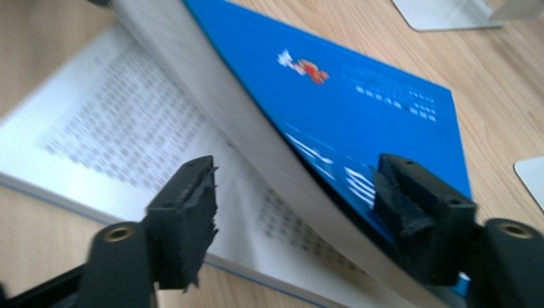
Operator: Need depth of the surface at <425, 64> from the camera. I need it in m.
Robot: 0.262m.
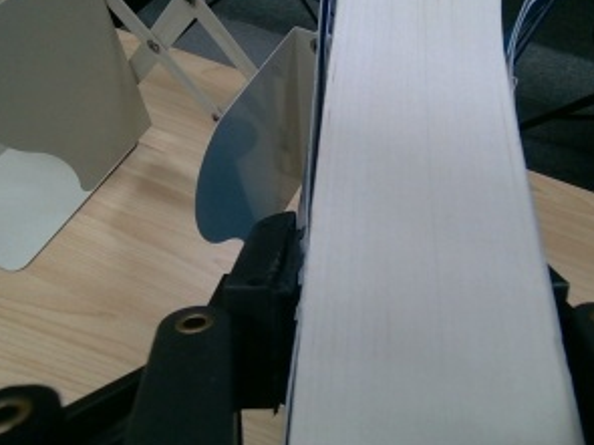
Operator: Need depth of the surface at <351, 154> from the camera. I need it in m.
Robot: 0.079m.
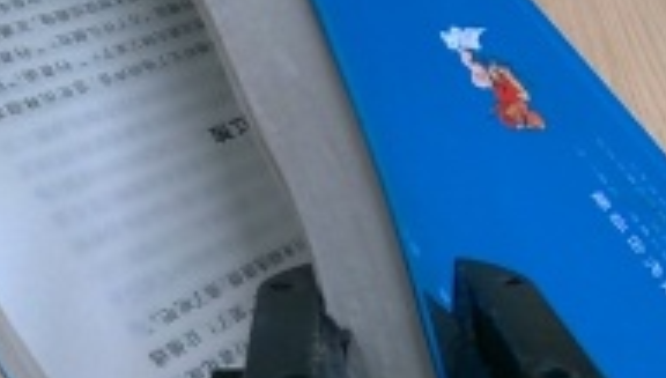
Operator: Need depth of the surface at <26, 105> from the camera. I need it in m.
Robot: 0.170m.
